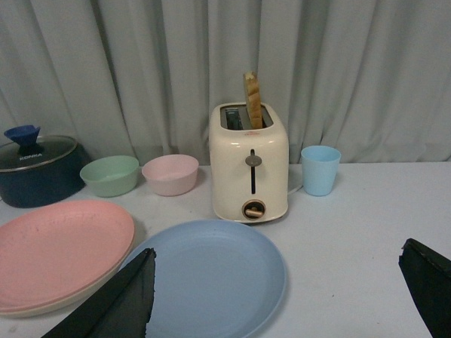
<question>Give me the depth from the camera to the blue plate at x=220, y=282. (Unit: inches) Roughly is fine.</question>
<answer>approx. 16 inches</answer>
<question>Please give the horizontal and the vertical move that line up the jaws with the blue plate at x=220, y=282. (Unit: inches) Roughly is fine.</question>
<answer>2 inches to the left; 10 inches down</answer>
